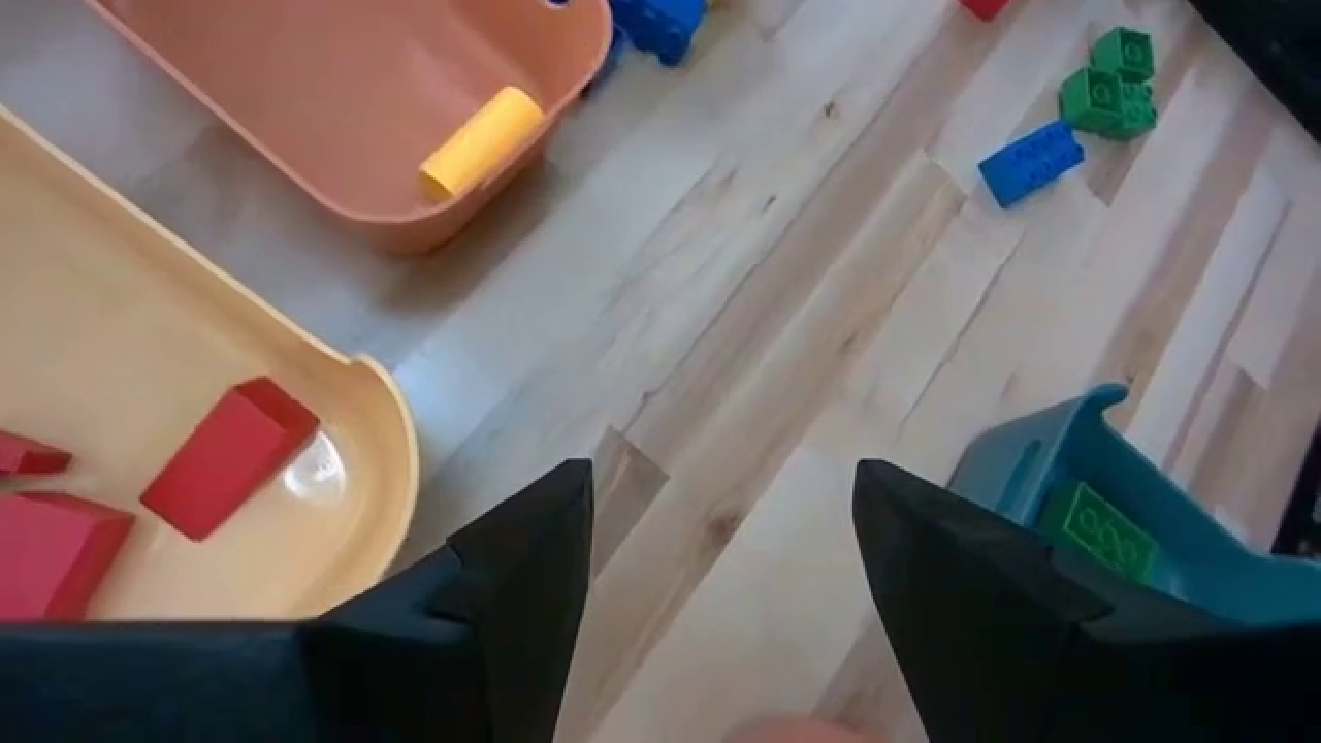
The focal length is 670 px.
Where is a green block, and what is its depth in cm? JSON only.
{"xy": [1121, 52], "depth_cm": 45.2}
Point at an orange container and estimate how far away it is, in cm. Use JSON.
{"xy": [345, 81], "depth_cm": 31.2}
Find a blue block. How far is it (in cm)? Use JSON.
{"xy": [1035, 162], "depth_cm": 41.5}
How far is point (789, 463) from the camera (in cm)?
35.2
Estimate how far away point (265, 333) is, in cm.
24.8
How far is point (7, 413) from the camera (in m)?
0.252
